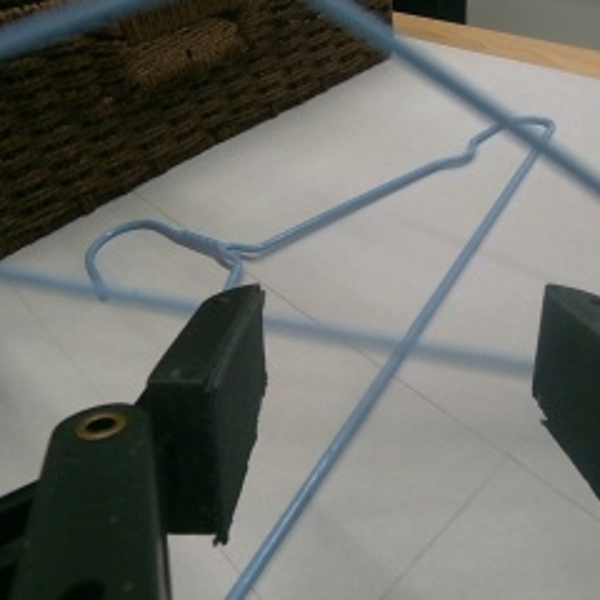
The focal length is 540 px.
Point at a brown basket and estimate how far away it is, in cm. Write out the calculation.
Location: (108, 106)
Endpoints: (83, 38), (140, 180)
Size in pixels = √((140 − 83)² + (180 − 38)²) = 153 px
Real size ≈ 8.7 cm
Depth = focal length × real size ÷ size in pixels = 540 × 8.7 ÷ 153 = 30.7 cm
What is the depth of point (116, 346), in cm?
25.5
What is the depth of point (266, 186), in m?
0.34
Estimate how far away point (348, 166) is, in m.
0.35
